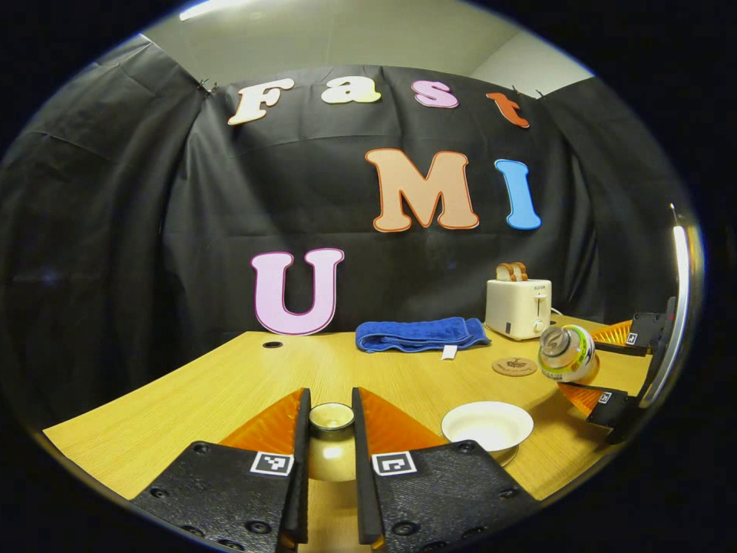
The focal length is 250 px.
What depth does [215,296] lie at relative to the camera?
2.250 feet

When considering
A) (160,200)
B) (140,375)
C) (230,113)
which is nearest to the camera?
(140,375)

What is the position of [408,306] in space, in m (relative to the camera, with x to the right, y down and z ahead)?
(0.123, 0.104, 0.742)

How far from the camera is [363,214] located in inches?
28.84

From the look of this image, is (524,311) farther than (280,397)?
Yes

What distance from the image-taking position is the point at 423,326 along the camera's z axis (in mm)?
642

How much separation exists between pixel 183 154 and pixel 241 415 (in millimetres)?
952

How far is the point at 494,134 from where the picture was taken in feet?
2.400

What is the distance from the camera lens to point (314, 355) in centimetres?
50.5

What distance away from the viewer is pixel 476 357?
452 mm

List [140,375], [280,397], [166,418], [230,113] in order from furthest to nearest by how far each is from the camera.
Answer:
1. [230,113]
2. [140,375]
3. [280,397]
4. [166,418]

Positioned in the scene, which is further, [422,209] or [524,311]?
[422,209]

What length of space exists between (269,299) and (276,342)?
0.185 metres

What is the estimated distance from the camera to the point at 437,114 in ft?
2.431

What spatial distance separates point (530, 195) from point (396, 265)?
0.605 metres

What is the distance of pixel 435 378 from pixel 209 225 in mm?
806

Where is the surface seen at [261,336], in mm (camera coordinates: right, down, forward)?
(-308, 202, 649)

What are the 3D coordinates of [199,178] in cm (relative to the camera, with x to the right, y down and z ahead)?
(-57.0, -39.6, 64.0)

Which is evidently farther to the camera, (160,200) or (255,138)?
(255,138)

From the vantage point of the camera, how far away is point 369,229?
734mm

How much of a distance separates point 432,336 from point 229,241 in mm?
691

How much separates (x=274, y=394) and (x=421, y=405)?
21.2 centimetres

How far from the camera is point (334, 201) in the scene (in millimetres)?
731
